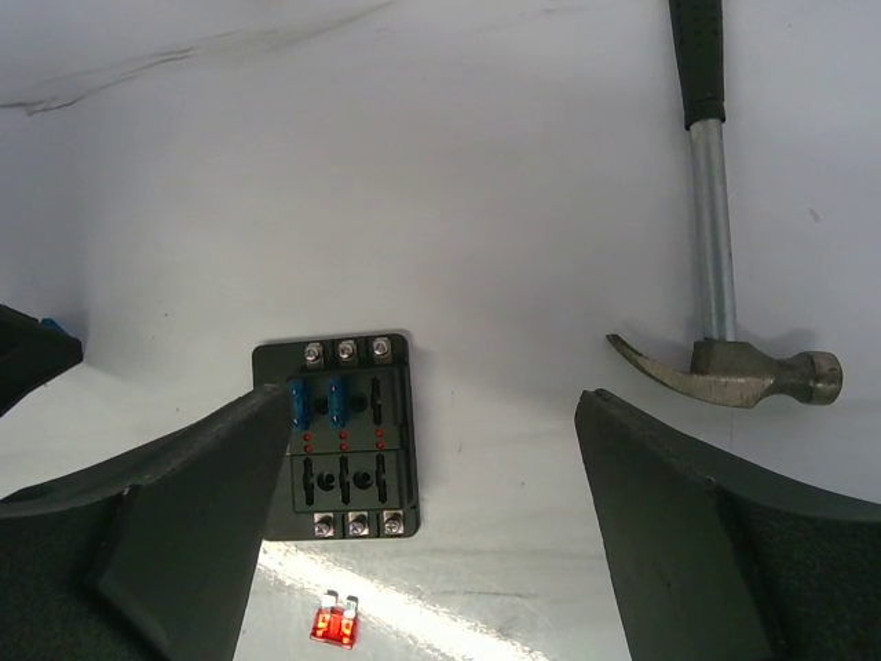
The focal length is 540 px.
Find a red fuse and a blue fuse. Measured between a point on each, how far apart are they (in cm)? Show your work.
Red fuse: pixel (335, 627), depth ≈ 22.7 cm
Blue fuse: pixel (337, 391), depth ≈ 21.1 cm
Difference in the image plane ≈ 10.2 cm
Depth difference = 22.7 − 21.1 = 1.6 cm
Total distance = √(difference in the image plane² + depth difference²) = √(10.2² + 1.6²) = 10.3 cm
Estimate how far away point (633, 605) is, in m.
0.11
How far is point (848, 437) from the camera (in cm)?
20.5
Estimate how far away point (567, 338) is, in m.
0.22
